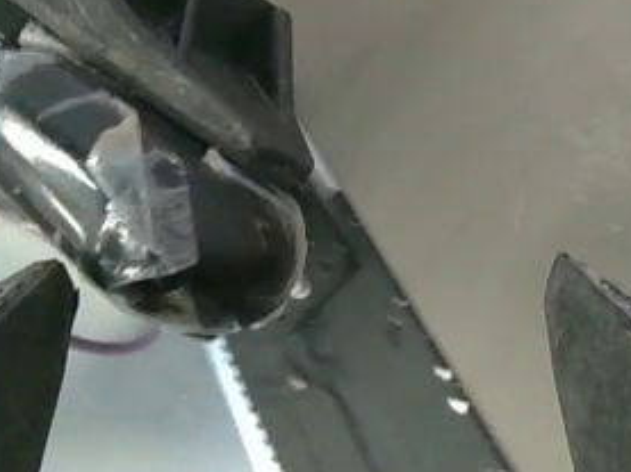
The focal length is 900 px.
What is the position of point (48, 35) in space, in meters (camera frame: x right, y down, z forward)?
(-0.050, -0.038, 0.165)

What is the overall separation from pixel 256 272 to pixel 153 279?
1.5 cm

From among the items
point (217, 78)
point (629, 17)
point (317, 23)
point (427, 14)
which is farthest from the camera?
point (317, 23)

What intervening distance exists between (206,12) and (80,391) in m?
0.482

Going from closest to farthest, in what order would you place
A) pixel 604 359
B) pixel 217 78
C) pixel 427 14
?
pixel 604 359
pixel 217 78
pixel 427 14

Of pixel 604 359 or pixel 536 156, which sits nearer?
pixel 604 359

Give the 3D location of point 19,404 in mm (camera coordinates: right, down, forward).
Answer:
(-41, 23, 126)

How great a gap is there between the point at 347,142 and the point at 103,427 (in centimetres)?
26.0

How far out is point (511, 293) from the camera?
0.413 meters

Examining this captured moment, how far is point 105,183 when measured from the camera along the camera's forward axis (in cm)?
12.5

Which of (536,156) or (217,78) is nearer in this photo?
(217,78)

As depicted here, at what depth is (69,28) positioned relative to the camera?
0.526ft

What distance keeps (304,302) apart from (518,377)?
0.448 feet

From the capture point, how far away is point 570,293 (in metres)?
0.137

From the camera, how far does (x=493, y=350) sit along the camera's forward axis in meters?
0.413

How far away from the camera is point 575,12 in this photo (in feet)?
1.362

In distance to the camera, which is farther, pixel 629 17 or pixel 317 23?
pixel 317 23

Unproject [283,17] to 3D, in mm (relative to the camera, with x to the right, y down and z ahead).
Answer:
(-7, -51, 204)

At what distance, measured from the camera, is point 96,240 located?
125mm

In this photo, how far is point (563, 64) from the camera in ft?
1.362

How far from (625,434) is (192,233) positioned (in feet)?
0.204

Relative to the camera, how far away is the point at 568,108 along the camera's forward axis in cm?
40.9

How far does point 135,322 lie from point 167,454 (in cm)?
9.7
